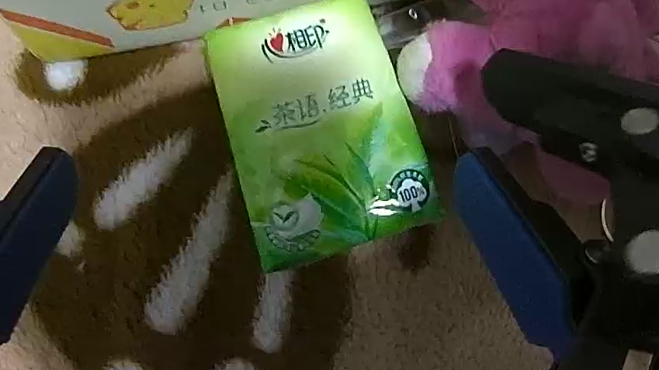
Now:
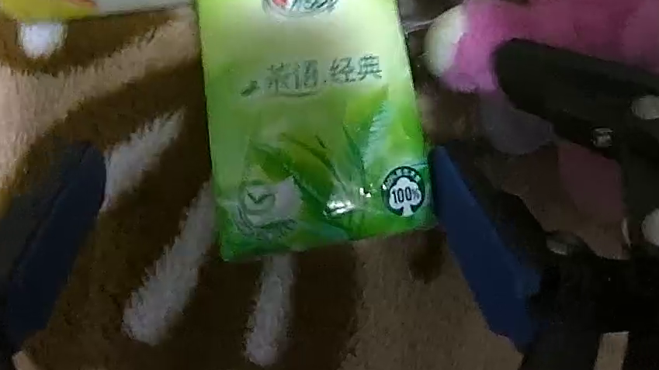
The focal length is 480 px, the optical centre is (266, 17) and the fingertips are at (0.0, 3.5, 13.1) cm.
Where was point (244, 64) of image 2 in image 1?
[256, 106]
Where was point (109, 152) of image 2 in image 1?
[127, 169]
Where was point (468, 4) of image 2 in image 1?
[432, 29]
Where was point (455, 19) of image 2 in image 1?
[422, 46]
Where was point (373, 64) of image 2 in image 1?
[365, 87]
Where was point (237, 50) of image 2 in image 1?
[248, 93]
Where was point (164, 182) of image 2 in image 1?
[177, 192]
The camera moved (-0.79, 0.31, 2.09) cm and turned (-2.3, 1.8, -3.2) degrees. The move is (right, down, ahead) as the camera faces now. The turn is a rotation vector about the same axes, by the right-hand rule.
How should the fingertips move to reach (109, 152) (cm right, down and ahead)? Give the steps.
Match in image 1: (127, 169)
Lens distortion: too large to triangulate
Depth ≈ 12.8 cm
Right of the camera ≈ -4.5 cm
Down from the camera ≈ 3.9 cm
From the fingertips = (right, down, depth) - fingertips = (-4.5, 3.9, 12.8) - (0.0, 3.5, 13.1) = (-4.5, 0.4, -0.3) cm
Between the fingers? maybe
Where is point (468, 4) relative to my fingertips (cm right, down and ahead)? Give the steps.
Match in image 1: (432, 29)
Lens distortion: too large to triangulate
Depth ≈ 11.3 cm
Right of the camera ≈ 5.1 cm
Down from the camera ≈ -0.3 cm
From the fingertips = (right, down, depth) - fingertips = (5.1, -0.3, 11.3) - (0.0, 3.5, 13.1) = (5.1, -3.8, -1.8) cm
Between the fingers? no
